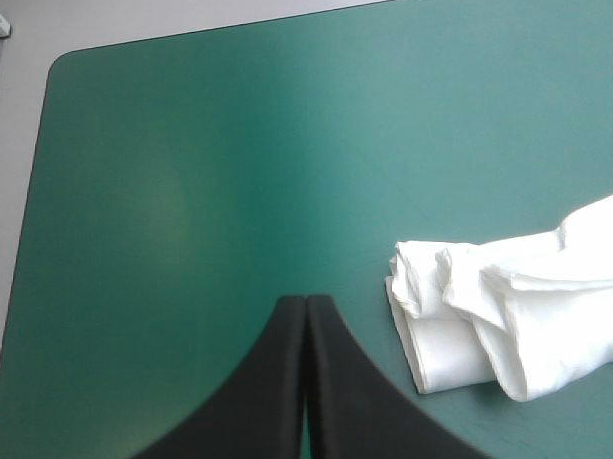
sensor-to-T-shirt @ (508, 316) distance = 42 cm
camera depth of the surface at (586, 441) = 39 cm
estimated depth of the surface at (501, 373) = 39 cm
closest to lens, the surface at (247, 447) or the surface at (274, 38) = the surface at (247, 447)
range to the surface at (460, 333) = 41 cm
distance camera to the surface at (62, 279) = 51 cm
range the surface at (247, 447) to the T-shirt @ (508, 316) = 40 cm
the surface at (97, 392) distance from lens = 46 cm
